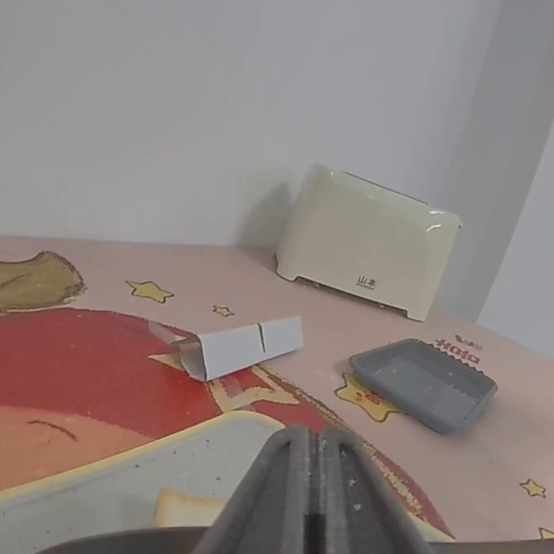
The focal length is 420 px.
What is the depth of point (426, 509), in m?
0.20
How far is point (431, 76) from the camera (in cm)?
104.1
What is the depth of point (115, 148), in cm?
40.9
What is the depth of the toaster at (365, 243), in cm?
60.6
